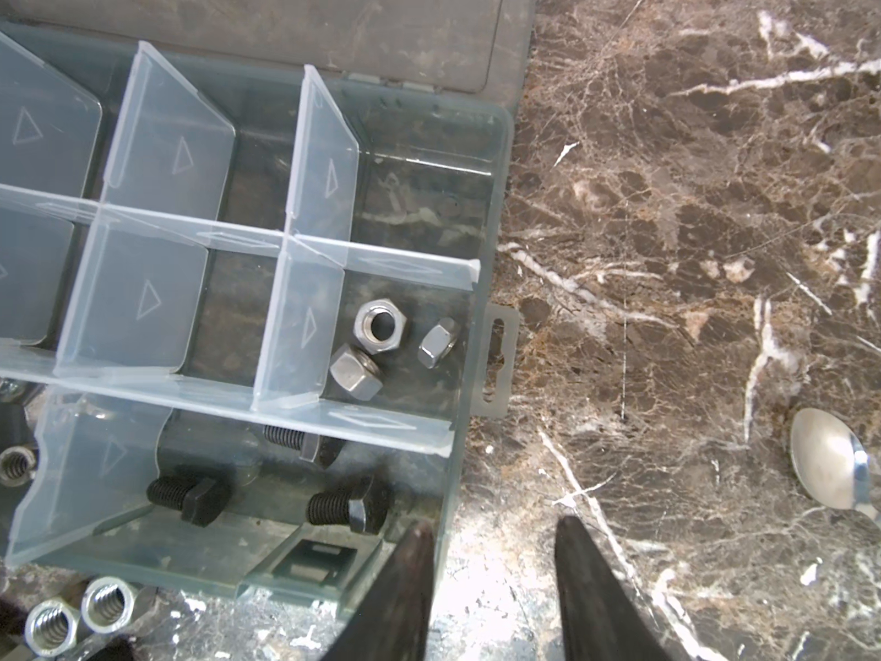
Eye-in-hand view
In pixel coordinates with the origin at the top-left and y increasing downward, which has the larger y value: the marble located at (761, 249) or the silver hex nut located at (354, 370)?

the silver hex nut

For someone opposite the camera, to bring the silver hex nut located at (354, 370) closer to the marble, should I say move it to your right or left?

left

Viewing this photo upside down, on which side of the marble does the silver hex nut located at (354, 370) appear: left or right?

right

